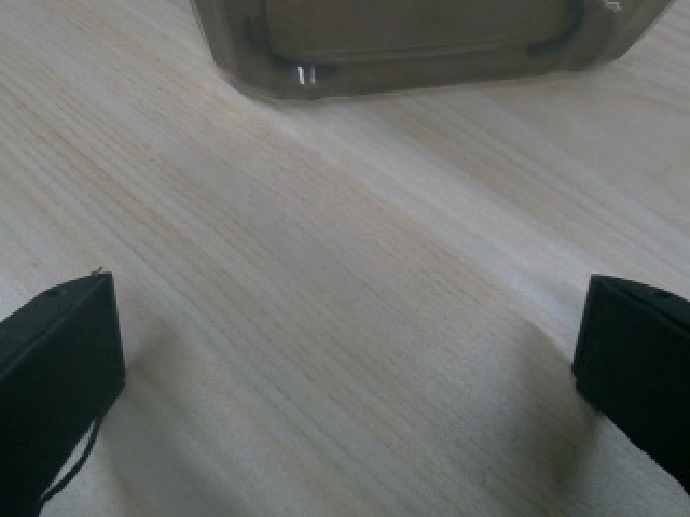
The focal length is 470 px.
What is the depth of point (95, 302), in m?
0.08
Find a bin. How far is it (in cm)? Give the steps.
Position in the image: (410, 44)
Edge pixels: (210, 49), (628, 49)
Size in the image = 628 − 210 = 418 px
Physical size ≈ 12.5 cm
Distance from the camera = focal length × physical size / size in the image = 470 × 12.5 / 418 = 14.1 cm
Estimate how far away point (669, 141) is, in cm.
12.6
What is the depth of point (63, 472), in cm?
9.0
